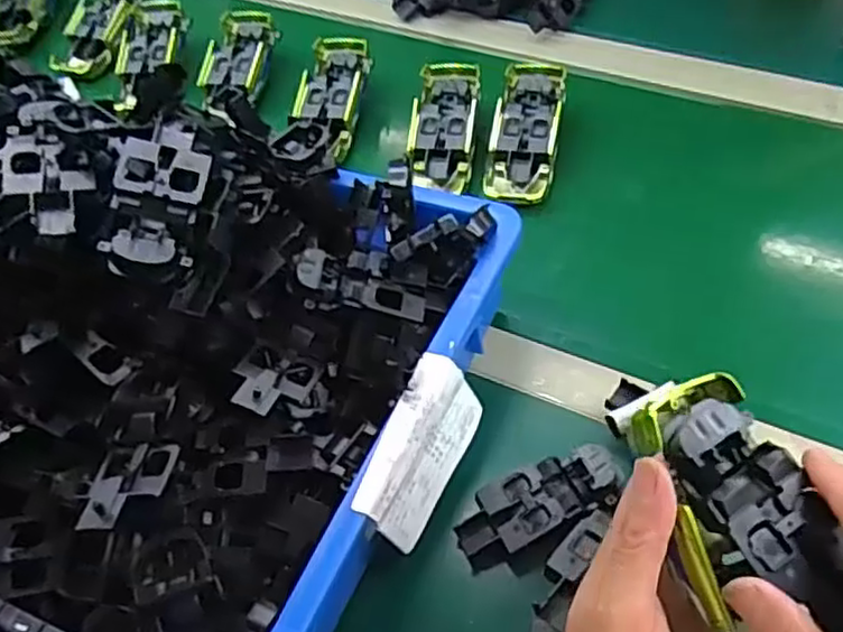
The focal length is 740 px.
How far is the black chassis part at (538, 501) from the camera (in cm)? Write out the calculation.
Edges: (461, 551), (620, 464)
Actual size ~ 10.6 cm
Apparent size = sqrt((620 - 461)**2 + (551 - 464)**2) = 181 px
Depth = focal length * actual size / apparent size = 740 * 10.6 / 181 = 43.3 cm
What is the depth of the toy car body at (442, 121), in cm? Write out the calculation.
Edges: (450, 63), (436, 188)
Actual size ~ 10.8 cm
Apparent size = sqrt((450 - 436)**2 + (188 - 63)**2) = 126 px
Depth = focal length * actual size / apparent size = 740 * 10.8 / 126 = 63.4 cm
